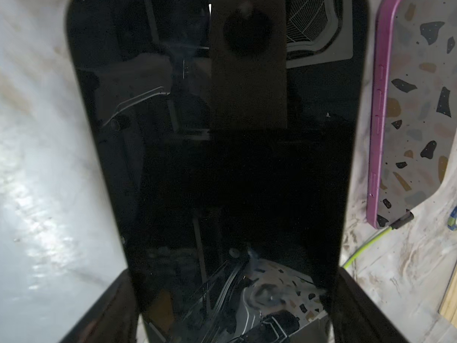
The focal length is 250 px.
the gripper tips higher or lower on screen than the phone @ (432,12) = lower
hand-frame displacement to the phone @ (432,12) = 9.3 cm right, 8.4 cm up and 7.0 cm forward
